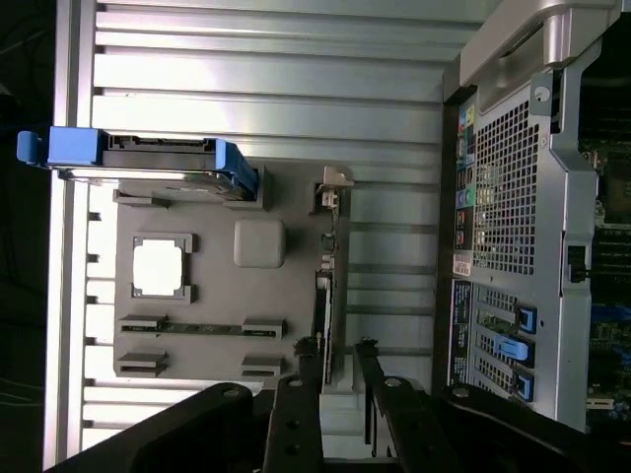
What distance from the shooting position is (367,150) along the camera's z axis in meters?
0.37

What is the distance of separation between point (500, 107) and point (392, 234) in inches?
5.61

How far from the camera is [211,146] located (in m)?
0.22

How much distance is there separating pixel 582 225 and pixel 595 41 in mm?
105

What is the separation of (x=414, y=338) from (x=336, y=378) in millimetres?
84

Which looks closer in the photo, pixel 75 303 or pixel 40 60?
pixel 75 303

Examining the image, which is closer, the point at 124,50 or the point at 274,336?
the point at 274,336

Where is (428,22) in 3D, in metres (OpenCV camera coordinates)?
(0.109, -0.210, 0.369)

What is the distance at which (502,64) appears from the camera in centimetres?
27.7

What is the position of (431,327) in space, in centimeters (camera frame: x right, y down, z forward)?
(11.3, 8.3, 37.4)

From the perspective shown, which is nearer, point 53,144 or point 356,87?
point 53,144

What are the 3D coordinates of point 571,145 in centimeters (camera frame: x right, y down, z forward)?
(14.7, -5.5, 22.0)

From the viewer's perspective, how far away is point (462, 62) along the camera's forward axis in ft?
1.03

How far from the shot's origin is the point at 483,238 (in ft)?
0.99

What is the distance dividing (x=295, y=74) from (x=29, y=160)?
9.55 inches

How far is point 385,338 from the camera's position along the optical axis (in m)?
0.37

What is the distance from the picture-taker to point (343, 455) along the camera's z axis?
1.224 feet

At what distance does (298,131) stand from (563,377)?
0.936 feet

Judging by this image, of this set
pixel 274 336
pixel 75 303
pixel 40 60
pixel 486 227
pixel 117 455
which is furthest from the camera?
pixel 40 60

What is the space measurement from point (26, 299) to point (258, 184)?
4.162ft

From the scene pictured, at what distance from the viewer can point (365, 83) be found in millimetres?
370

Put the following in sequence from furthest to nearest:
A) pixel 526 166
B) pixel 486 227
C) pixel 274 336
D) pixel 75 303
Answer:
1. pixel 75 303
2. pixel 274 336
3. pixel 486 227
4. pixel 526 166

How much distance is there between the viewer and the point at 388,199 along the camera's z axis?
37.3 centimetres
